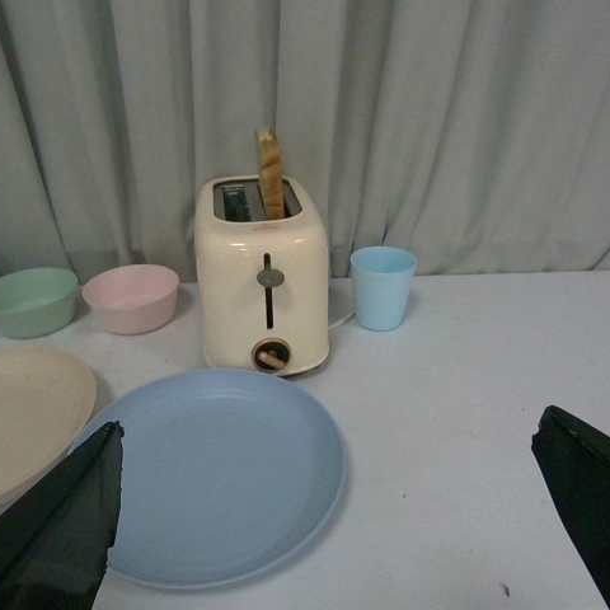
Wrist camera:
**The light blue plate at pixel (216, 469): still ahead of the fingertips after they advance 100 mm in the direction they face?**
Yep

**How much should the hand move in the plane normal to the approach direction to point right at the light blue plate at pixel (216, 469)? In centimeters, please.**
Left: 5.2 cm, down: 26.2 cm

